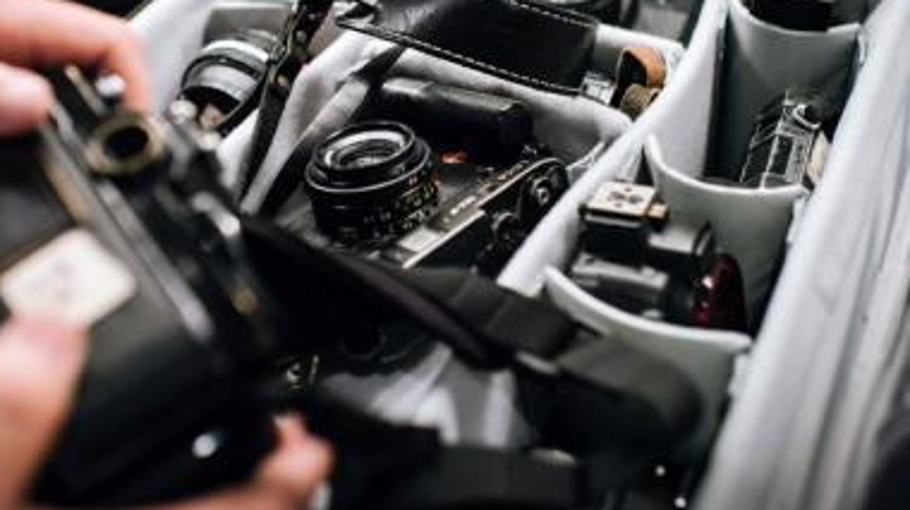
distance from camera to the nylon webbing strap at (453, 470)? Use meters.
0.316 m
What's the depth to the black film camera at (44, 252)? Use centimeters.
29.9 cm
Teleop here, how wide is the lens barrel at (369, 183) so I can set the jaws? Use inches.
1.8 in
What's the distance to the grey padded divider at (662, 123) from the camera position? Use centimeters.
43.5 cm
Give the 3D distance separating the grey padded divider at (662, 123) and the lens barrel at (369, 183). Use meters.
0.128 m
